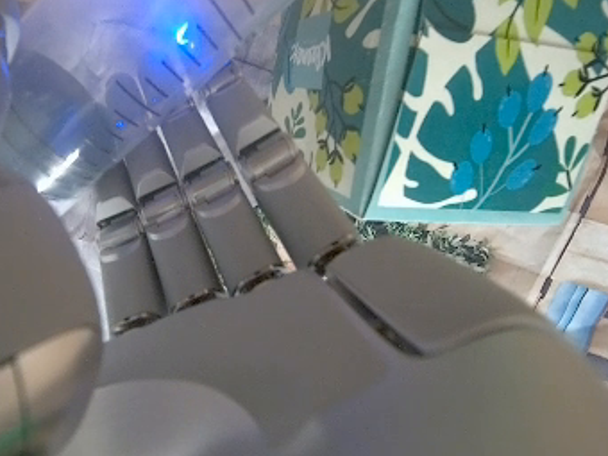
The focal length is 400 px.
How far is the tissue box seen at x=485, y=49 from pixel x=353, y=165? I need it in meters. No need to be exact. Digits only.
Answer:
0.06
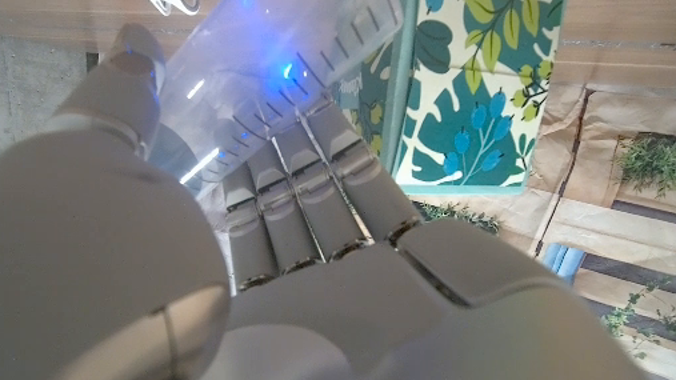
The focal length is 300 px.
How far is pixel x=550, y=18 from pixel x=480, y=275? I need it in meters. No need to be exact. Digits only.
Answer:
0.20
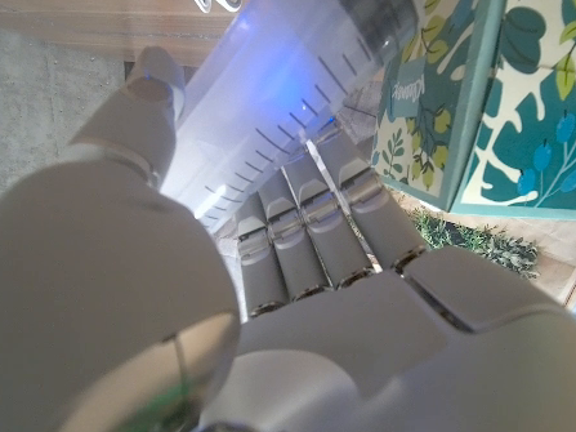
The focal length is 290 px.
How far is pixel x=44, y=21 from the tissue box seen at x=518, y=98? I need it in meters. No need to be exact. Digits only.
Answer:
0.64
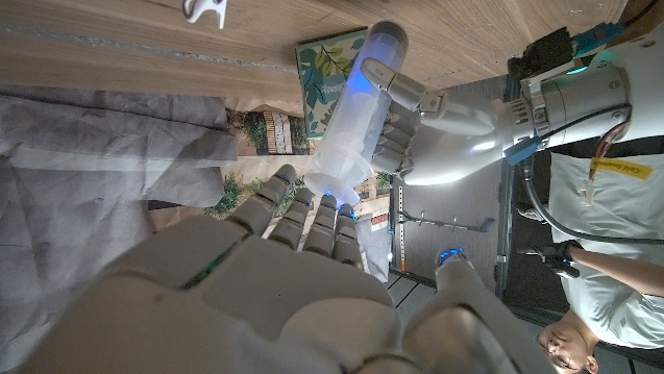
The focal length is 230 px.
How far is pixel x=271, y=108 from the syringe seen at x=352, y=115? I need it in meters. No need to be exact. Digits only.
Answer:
0.60
